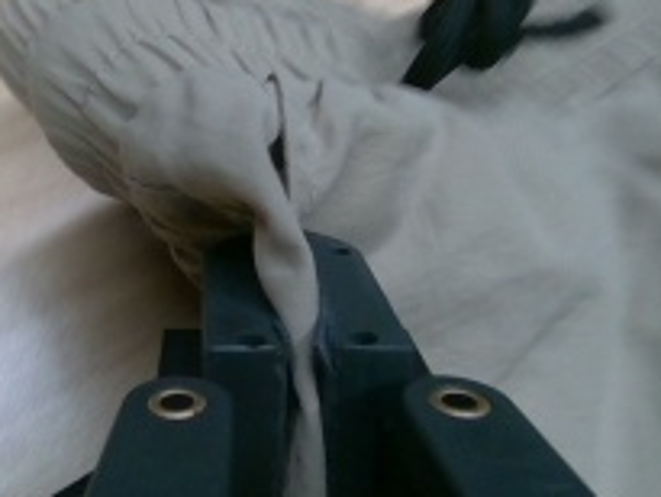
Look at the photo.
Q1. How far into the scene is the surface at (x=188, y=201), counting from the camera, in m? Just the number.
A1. 0.103

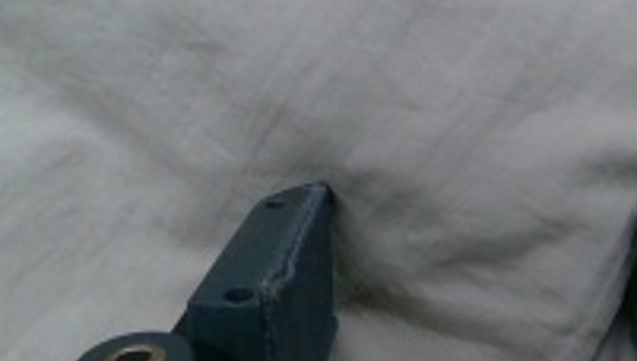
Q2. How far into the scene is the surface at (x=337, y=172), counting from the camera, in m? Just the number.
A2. 0.105

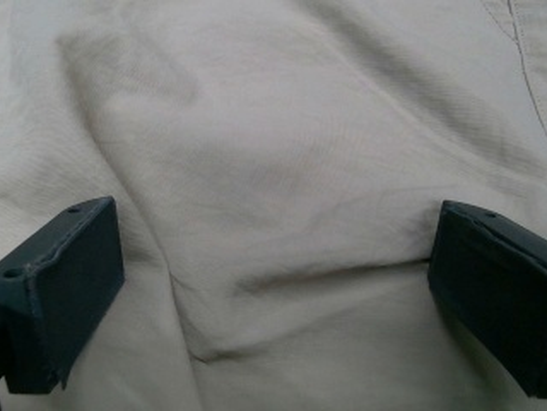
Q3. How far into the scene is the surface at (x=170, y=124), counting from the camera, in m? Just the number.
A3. 0.117

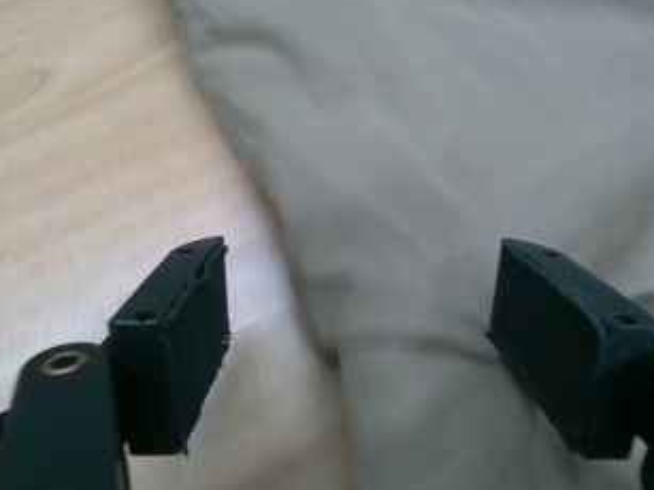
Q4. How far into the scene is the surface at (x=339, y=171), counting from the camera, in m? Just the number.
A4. 0.125

